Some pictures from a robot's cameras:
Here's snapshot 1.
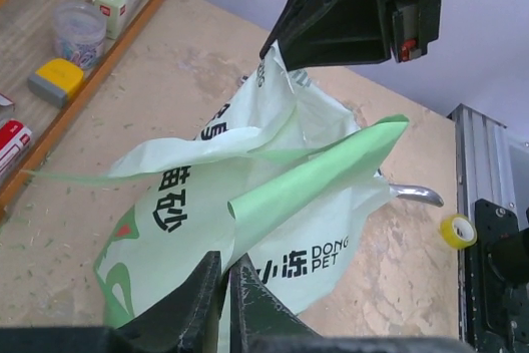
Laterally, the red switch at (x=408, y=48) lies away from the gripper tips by 9.7 cm right.
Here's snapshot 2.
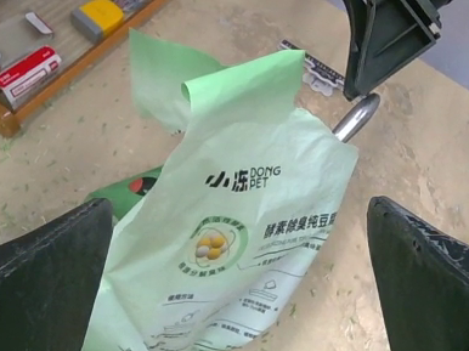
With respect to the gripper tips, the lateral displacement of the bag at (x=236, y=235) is 0.9 cm left.
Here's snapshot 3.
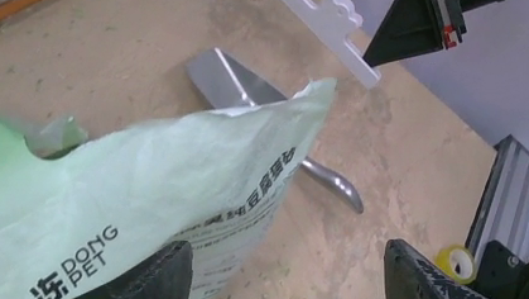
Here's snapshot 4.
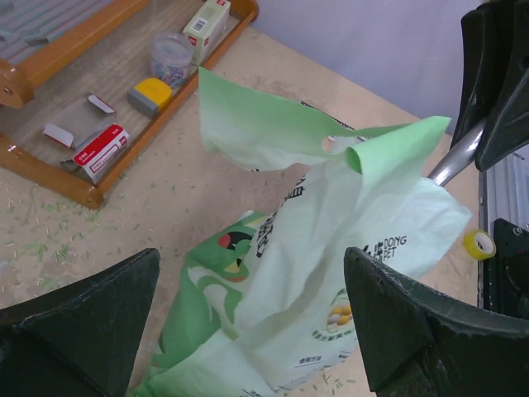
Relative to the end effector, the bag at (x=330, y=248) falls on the right.
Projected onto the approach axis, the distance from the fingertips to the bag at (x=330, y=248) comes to 2.9 cm.
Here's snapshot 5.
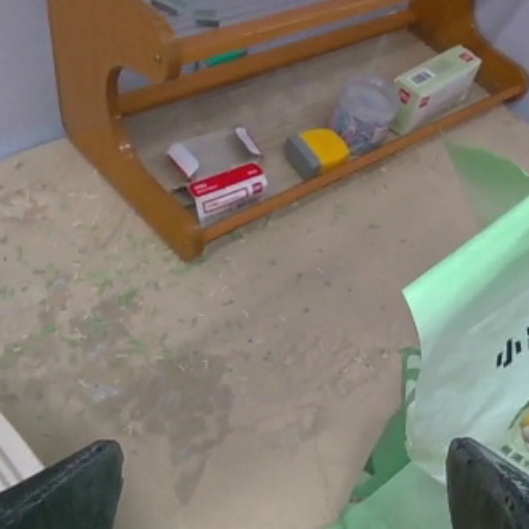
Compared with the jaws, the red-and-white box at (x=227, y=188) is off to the left.
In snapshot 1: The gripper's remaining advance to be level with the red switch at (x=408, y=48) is 12.2 cm.
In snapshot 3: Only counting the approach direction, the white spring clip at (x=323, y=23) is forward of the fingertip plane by 34.2 cm.
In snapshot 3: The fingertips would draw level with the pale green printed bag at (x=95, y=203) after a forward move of 6.5 cm.
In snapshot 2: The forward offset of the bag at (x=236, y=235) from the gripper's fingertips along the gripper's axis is 6.9 cm.
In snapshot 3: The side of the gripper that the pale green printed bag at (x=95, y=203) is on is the left.
